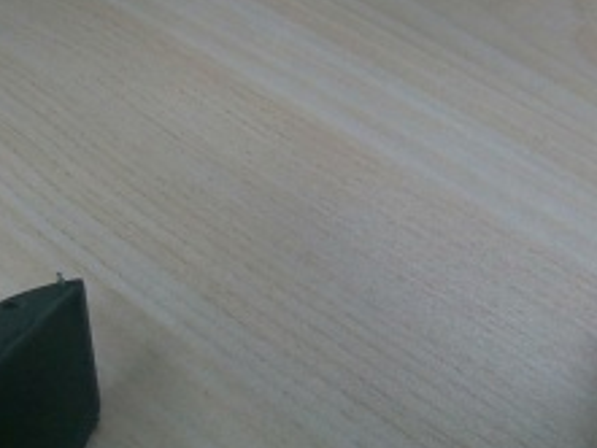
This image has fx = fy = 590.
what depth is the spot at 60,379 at The camera is 7.4 centimetres from the spot at 60,379.
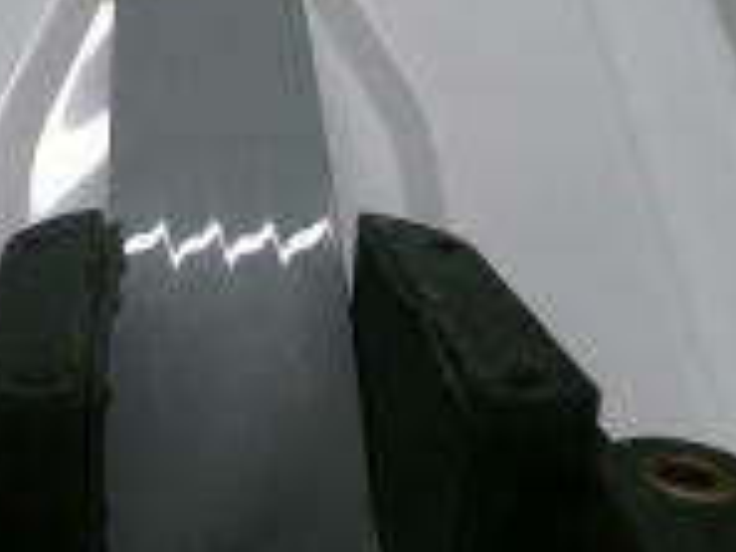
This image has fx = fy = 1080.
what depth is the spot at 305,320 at The camera is 10.3 centimetres from the spot at 305,320.
